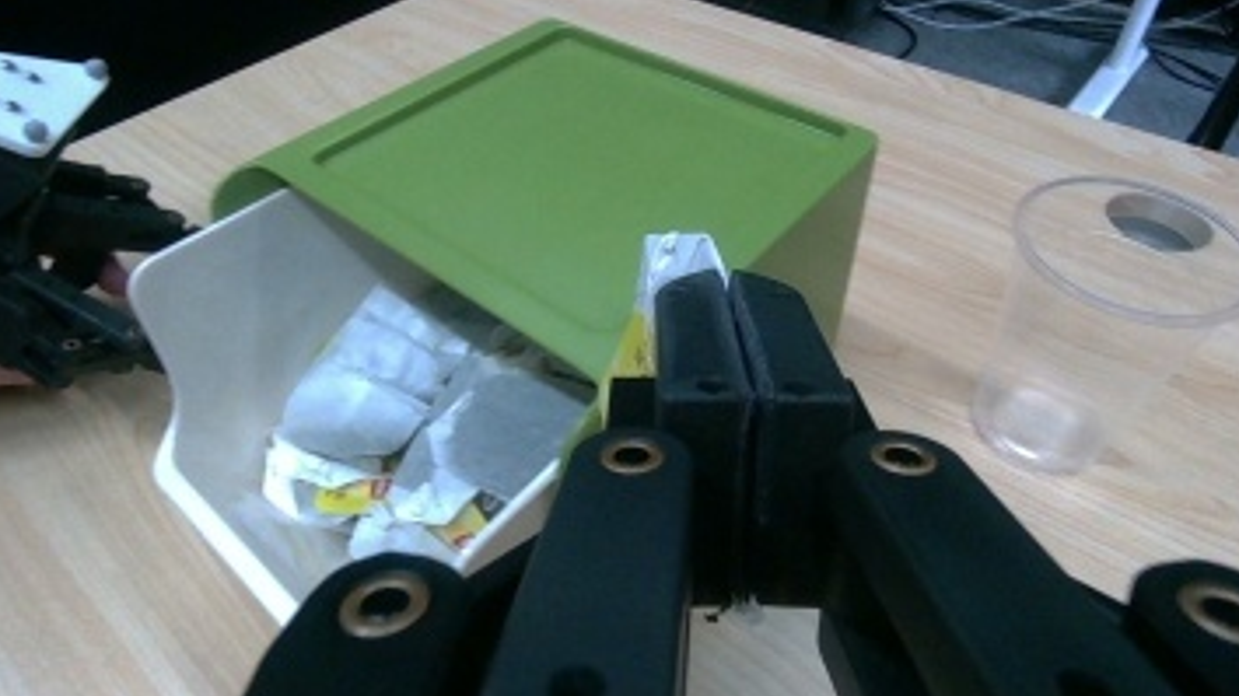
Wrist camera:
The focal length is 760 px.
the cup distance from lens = 26.5 centimetres
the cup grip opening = 6.6 centimetres
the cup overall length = 10.3 centimetres
